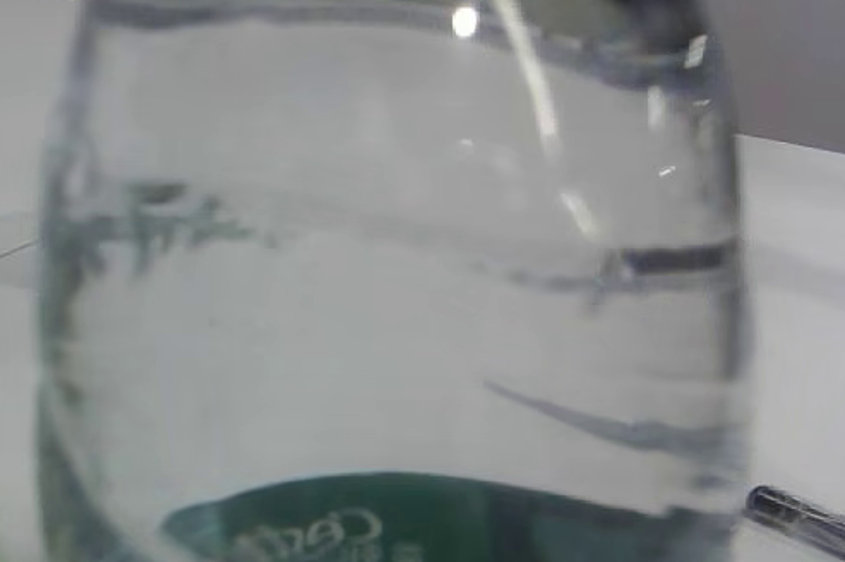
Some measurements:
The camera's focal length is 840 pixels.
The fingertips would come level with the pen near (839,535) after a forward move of 91mm.
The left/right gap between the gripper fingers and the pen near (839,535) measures 122mm to the right.
